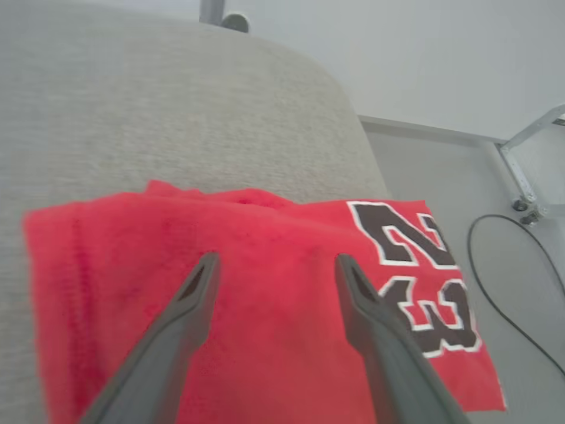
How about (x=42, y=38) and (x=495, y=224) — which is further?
(x=495, y=224)

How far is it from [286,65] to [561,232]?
0.954 meters

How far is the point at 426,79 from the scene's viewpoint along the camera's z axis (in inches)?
26.34

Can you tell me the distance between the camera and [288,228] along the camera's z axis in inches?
6.02

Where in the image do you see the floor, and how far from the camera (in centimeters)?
(427, 165), 79.1 centimeters

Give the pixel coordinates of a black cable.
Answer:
(514, 324)

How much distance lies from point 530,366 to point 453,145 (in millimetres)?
582

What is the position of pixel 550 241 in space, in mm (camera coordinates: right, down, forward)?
(721, 80, 789)

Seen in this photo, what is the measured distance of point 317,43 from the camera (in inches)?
21.27

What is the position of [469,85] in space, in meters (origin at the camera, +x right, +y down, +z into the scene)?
(0.439, -0.299, 0.692)

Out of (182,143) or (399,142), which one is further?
(399,142)

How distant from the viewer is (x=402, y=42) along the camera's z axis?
1.894 ft

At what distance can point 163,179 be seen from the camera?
179 millimetres

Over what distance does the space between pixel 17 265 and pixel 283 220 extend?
0.128m

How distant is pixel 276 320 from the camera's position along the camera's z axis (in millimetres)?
140

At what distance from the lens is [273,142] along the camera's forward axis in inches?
9.31

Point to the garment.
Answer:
(133, 265)

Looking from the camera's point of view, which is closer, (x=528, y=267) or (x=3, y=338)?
(x=3, y=338)

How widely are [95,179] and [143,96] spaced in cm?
7.9

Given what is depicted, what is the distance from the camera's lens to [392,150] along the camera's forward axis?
2.571ft
